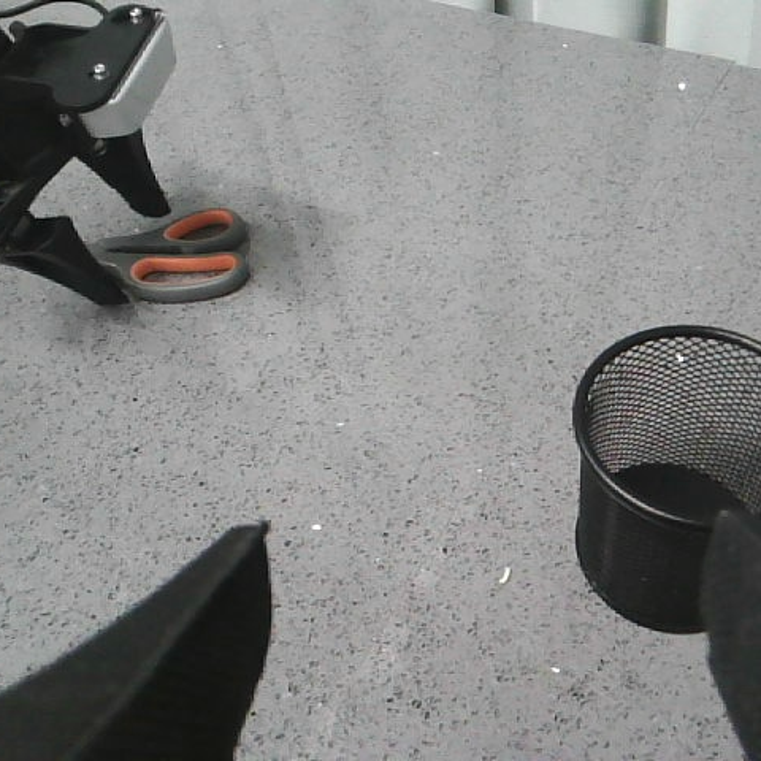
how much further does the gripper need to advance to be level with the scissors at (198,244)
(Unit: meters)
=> 0.375 m
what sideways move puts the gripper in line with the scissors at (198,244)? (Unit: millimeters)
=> left 175 mm
